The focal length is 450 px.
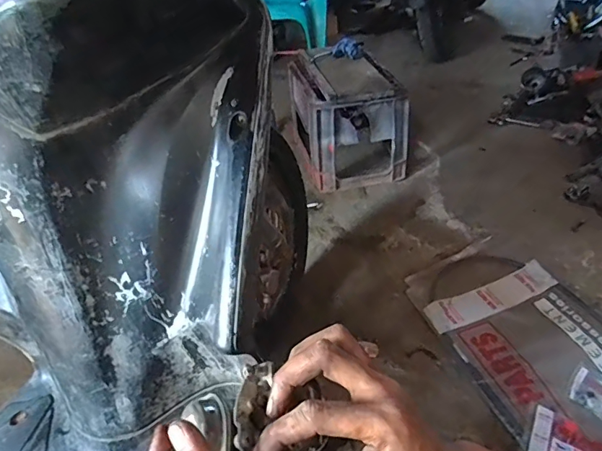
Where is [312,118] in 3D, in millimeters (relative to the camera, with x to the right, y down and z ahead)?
(32, -291, 1231)

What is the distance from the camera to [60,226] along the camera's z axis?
1.358ft

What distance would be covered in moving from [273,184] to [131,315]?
424 millimetres

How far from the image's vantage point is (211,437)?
11.81 inches

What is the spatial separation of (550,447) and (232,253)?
2.118 ft

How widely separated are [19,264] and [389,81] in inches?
41.04

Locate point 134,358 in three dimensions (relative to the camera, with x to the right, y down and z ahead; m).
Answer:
(-0.176, 0.141, 0.481)

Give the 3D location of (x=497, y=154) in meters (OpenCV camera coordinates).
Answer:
(0.618, -0.223, 1.426)

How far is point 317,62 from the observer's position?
1350 millimetres

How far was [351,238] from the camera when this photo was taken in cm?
119.8

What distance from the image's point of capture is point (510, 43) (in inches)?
95.84

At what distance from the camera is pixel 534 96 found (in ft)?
5.208

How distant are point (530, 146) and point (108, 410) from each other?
138.3 cm

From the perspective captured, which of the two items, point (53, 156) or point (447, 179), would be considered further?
point (447, 179)

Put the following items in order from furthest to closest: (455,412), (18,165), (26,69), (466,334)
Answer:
1. (466,334)
2. (455,412)
3. (18,165)
4. (26,69)

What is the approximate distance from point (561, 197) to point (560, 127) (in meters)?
0.453

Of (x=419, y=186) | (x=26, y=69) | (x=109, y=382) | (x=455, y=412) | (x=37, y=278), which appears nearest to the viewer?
(x=26, y=69)

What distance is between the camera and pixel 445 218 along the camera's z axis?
3.774 feet

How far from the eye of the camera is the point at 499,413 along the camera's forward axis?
76.9cm

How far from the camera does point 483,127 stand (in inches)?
61.47

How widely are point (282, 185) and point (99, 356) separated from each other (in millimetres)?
488

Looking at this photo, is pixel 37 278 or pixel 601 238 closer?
pixel 37 278

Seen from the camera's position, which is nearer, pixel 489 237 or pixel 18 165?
pixel 18 165
